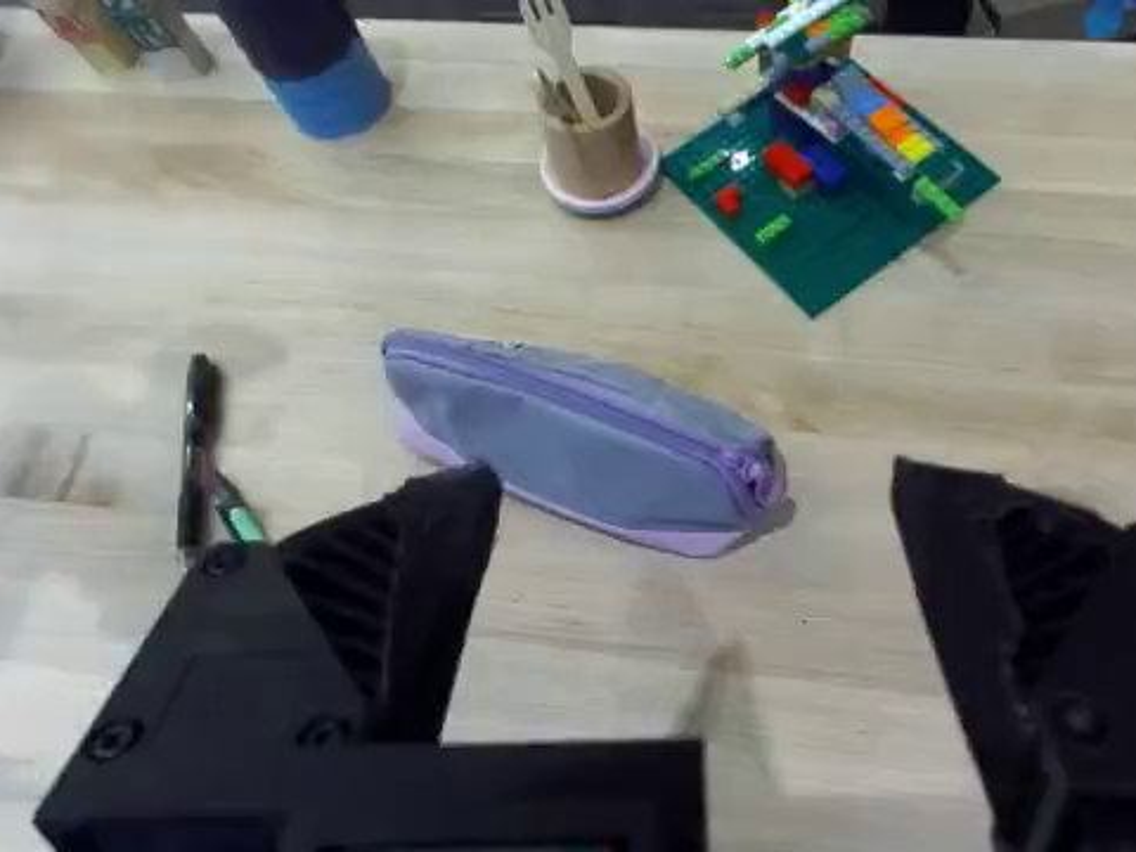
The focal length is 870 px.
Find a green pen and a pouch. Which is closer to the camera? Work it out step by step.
Green pen: pixel (235, 512), depth ~ 49.5 cm
Pouch: pixel (618, 450), depth ~ 41.0 cm
Comparison: 41.0 < 49.5
Closer to the camera: pouch
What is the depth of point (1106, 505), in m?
0.46
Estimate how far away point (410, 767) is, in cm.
9.9
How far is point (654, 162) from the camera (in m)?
0.57
